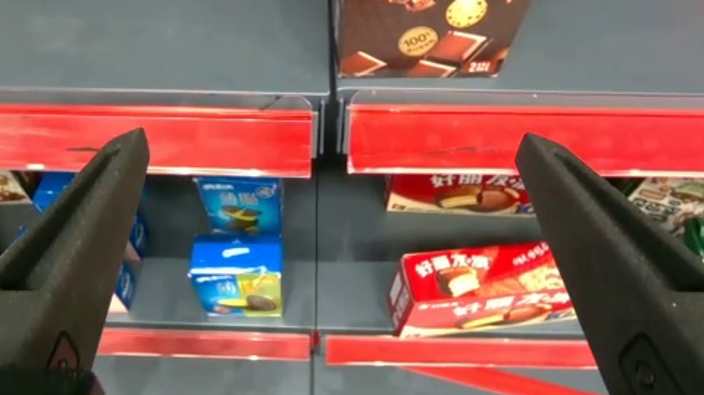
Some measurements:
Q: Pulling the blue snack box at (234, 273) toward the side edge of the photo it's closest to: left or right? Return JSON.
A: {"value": "left"}
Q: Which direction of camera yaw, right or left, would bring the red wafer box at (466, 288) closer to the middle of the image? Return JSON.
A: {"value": "right"}
